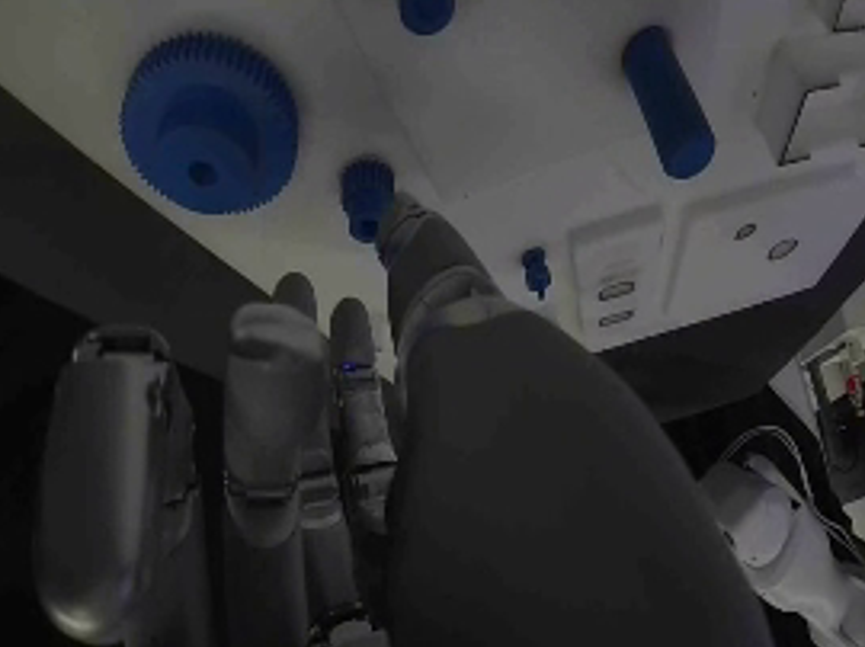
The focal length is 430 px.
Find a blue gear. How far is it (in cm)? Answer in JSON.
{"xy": [200, 123], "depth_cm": 10.8}
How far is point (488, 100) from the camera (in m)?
0.128
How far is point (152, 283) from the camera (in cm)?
20.2
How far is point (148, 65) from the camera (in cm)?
9.9
